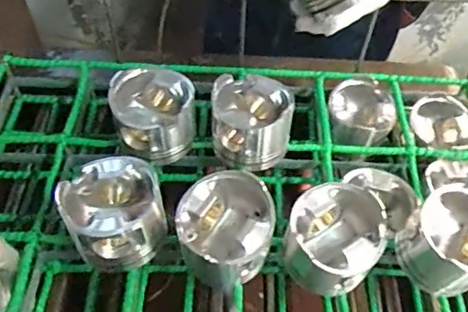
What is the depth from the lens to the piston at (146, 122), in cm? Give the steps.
Edges: (155, 67), (155, 163)
Actual size across the view ≈ 13.4 cm
Size in the image = 163 - 67 = 96 px
Focal length ≈ 510 px
Distance from the camera = focal length × actual size / size in the image = 510 × 13.4 / 96 = 71.2 cm
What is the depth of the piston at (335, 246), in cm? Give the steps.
Edges: (335, 181), (335, 296)
Actual size across the view ≈ 13.9 cm
Size in the image = 296 - 181 = 115 px
Distance from the camera = focal length × actual size / size in the image = 510 × 13.9 / 115 = 61.6 cm
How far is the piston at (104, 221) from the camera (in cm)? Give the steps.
Edges: (113, 156), (113, 272)
Actual size across the view ≈ 14.0 cm
Size in the image = 272 - 156 = 116 px
Distance from the camera = focal length × actual size / size in the image = 510 × 14.0 / 116 = 61.6 cm
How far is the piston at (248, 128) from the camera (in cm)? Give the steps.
Edges: (253, 74), (253, 172)
Actual size across the view ≈ 13.7 cm
Size in the image = 172 - 74 = 98 px
Distance from the camera = focal length × actual size / size in the image = 510 × 13.7 / 98 = 71.3 cm
